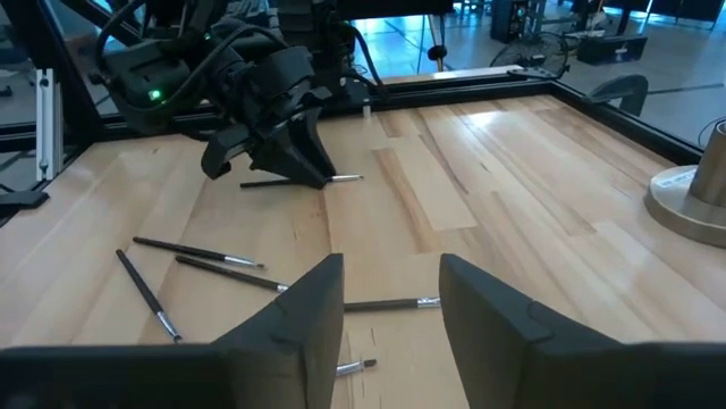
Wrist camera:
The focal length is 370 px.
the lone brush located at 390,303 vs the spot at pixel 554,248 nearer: the lone brush located at 390,303
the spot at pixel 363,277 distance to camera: 28.7 cm
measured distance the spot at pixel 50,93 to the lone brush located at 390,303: 51.9 cm
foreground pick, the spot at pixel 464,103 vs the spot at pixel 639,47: the spot at pixel 464,103
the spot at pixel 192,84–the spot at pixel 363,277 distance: 24.7 cm
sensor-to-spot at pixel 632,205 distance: 34.4 cm
